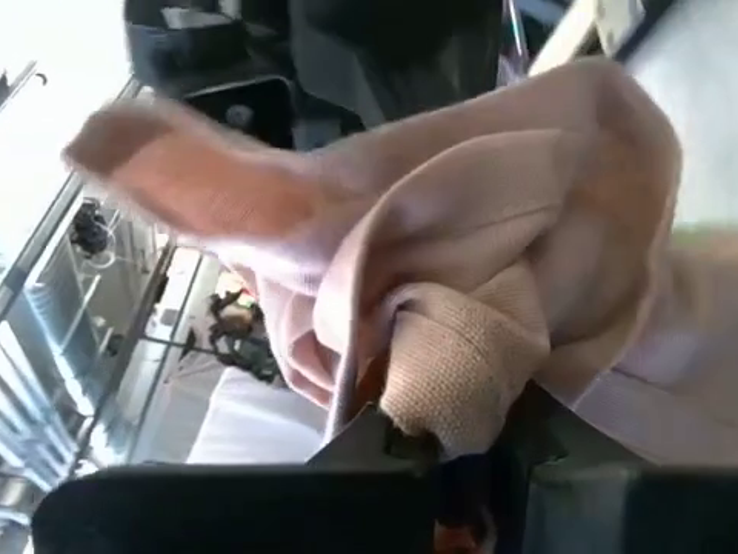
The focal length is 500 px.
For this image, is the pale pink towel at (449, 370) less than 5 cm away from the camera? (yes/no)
No
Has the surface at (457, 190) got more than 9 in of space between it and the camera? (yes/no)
No
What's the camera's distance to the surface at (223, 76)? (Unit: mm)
190 mm
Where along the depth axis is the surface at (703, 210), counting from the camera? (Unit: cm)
32.6 cm
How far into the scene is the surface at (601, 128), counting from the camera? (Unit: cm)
10.2 cm
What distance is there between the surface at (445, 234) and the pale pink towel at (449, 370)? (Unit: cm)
2.9 cm
